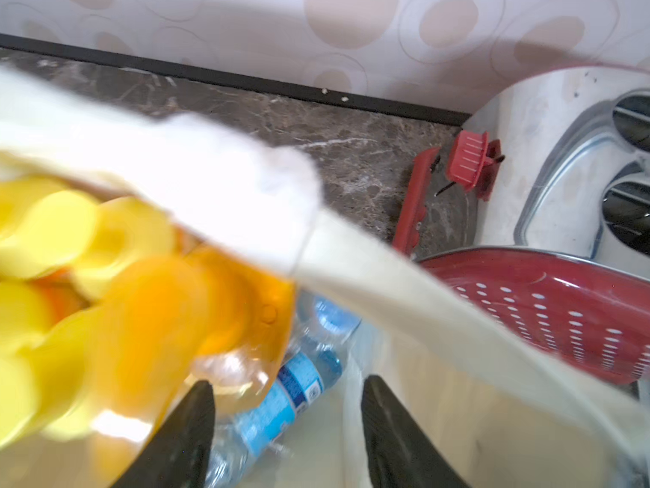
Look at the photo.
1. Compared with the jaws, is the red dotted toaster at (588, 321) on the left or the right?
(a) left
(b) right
(b) right
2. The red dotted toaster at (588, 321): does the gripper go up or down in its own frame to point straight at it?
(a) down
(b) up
(a) down
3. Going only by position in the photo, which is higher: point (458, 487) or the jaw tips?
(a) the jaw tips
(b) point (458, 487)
(a) the jaw tips
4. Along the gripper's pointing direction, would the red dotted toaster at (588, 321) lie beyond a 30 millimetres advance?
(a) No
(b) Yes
(b) Yes
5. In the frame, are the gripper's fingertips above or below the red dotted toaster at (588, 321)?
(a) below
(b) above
(a) below
